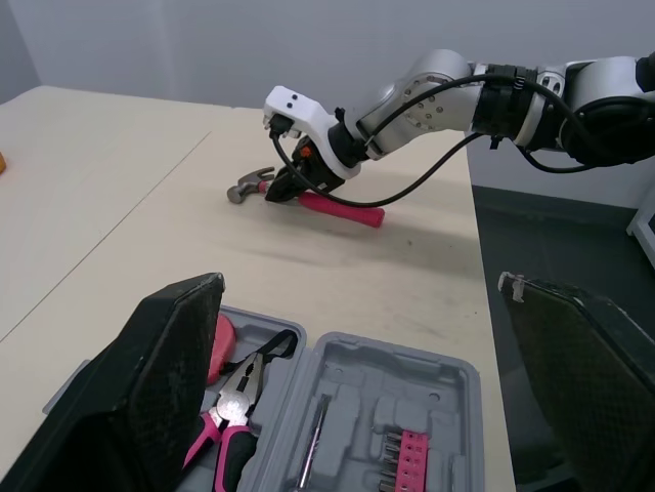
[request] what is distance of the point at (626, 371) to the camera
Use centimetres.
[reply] 6.1 centimetres.
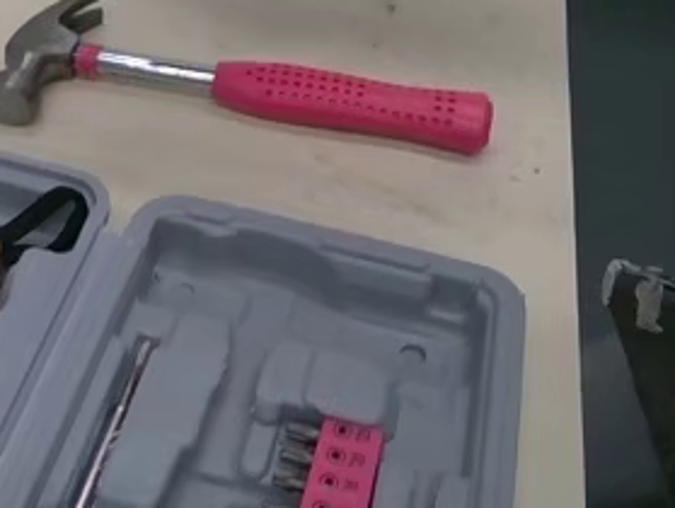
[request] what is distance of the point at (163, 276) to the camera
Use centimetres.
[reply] 28.2 centimetres.
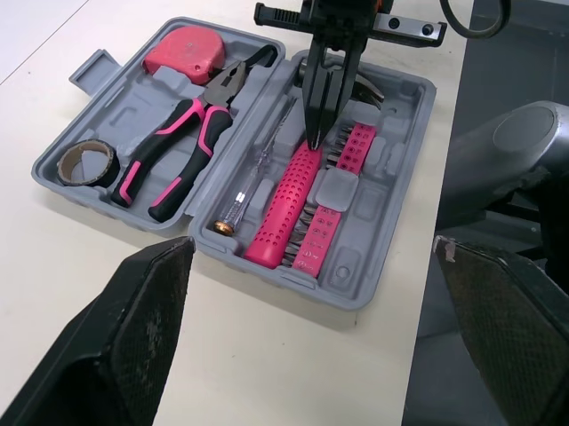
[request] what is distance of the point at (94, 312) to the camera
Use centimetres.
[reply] 6.1 centimetres.
